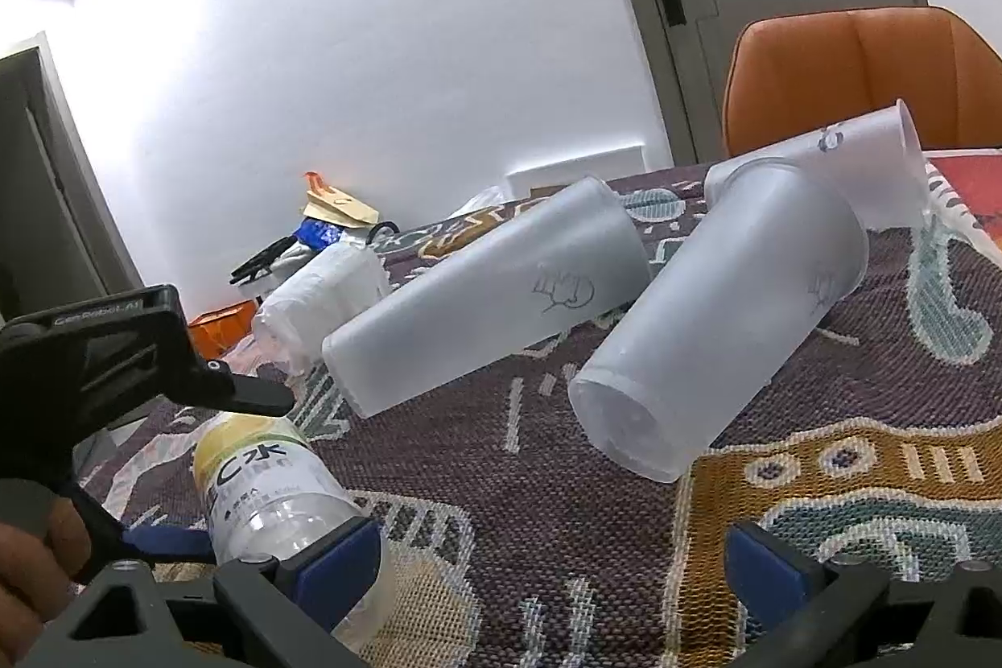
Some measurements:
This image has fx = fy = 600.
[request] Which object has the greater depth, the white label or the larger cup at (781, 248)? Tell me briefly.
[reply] My answer is the larger cup.
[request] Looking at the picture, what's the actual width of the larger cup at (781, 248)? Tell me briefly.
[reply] 0.064 metres
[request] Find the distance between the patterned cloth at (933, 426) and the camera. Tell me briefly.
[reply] Around 0.197 metres.
